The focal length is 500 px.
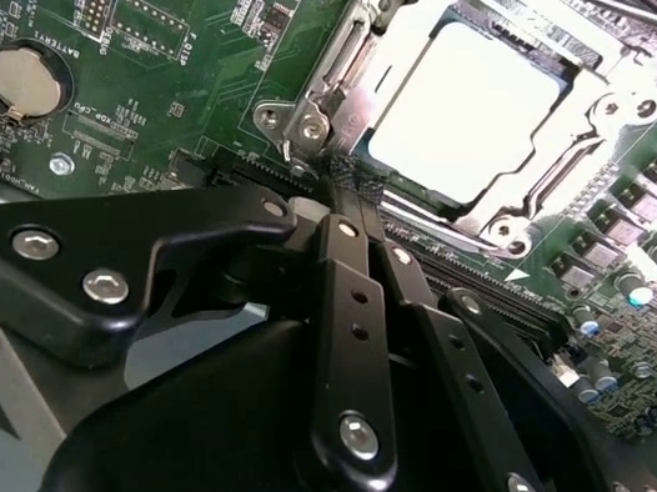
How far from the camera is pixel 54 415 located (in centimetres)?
6.2

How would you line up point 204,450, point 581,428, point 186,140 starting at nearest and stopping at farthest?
point 204,450
point 581,428
point 186,140

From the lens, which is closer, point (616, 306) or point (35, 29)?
point (35, 29)

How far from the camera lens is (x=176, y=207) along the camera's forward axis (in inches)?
3.69

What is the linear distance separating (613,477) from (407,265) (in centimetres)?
5.7

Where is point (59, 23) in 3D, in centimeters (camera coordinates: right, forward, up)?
(-7.4, 13.1, 6.2)

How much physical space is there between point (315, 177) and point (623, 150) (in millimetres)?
94

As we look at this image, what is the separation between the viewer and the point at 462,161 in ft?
0.477

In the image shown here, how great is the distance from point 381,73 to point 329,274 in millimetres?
65

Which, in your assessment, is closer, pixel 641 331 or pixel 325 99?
pixel 325 99

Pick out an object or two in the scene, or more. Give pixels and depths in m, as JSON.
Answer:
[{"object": "green motherboard", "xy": [184, 68], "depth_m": 0.138}, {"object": "cpu cover", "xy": [409, 5], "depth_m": 0.123}]

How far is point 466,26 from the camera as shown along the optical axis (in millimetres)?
124

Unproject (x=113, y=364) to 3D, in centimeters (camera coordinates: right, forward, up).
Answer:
(-3.1, 7.1, -1.7)

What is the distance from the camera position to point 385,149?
0.143 metres

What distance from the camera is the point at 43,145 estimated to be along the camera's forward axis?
0.151 metres

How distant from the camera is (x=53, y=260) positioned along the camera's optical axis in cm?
7.0

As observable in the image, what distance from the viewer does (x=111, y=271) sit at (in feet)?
0.240

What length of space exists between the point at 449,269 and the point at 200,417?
124 millimetres
